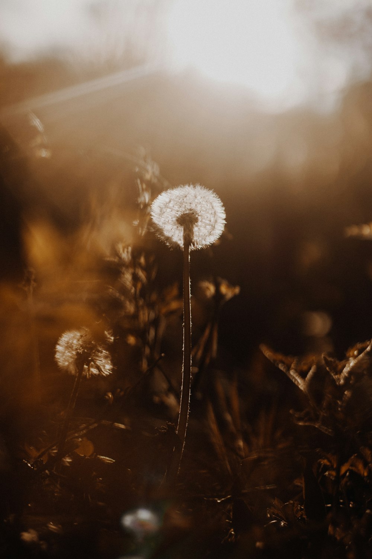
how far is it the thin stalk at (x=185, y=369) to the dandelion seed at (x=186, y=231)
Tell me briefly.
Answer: approx 8.4 cm
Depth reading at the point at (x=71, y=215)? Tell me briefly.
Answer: Approximately 36.9 cm.
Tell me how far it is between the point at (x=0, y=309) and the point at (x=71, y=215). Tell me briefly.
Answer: Somewhere around 12.1 cm.
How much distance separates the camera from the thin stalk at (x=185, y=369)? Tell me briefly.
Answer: Approximately 21.3 cm.
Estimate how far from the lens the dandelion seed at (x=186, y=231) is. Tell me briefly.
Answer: Depth: 24.8 cm.
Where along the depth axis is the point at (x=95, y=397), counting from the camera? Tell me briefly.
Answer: Around 27.9 cm.
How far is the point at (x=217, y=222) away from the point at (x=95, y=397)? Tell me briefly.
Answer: Somewhere around 14.6 cm.
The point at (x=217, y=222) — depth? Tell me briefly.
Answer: About 26.9 cm from the camera.
